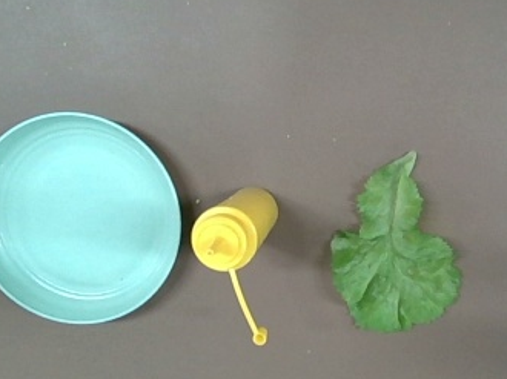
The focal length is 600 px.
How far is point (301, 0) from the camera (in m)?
0.54
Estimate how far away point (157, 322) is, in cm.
58.1
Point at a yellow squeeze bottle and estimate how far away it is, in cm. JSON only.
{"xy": [229, 233], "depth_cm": 41.2}
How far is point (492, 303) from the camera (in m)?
0.57
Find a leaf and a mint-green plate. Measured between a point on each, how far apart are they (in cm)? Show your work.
Leaf: pixel (397, 273), depth ~ 55.9 cm
Mint-green plate: pixel (72, 197), depth ~ 55.9 cm
Offset in the image plane ~ 31.4 cm
Depth offset = 55.9 - 55.9 = 0.0 cm
Total distance = sqrt(offset in the image plane**2 + depth offset**2) = sqrt(31.4**2 + 0.0**2) = 31.4 cm
